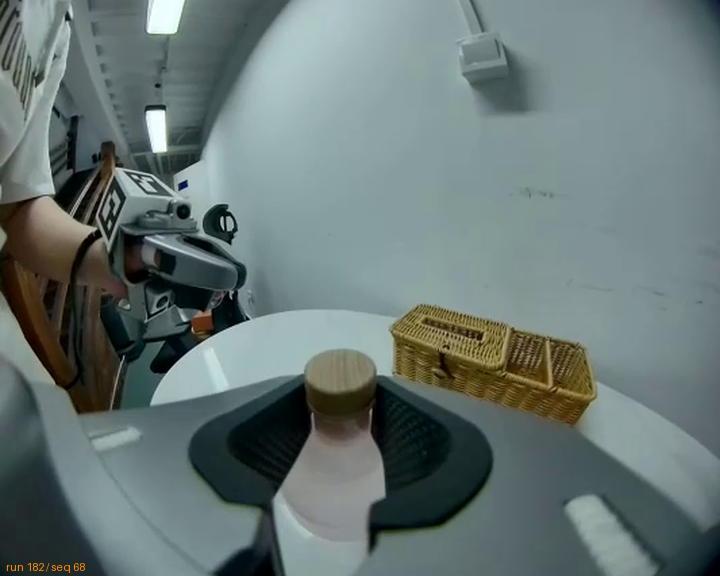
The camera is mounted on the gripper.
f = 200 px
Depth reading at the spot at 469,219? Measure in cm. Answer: 37.8
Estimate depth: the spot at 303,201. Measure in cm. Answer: 74.5
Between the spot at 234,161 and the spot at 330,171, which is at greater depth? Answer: spot at 234,161
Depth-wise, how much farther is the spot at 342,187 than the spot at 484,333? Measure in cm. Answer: 26.4
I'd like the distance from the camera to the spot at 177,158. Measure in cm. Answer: 240.6
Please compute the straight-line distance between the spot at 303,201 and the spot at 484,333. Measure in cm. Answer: 73.8
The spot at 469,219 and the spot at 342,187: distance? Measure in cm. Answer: 38.7
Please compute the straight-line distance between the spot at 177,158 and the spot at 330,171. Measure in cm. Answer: 405.0
